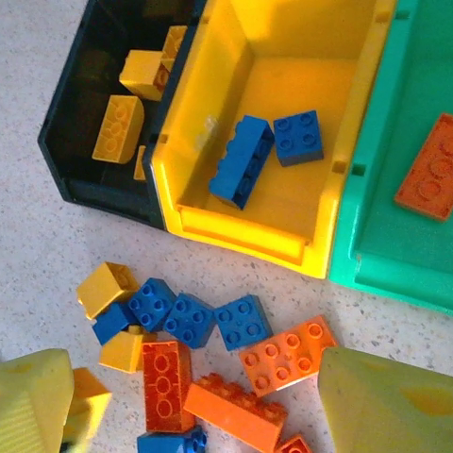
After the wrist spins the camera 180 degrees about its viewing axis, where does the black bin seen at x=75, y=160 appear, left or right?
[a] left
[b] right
b
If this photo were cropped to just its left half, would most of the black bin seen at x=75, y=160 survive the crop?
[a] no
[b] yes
b
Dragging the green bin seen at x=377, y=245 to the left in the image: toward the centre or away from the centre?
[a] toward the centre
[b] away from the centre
a
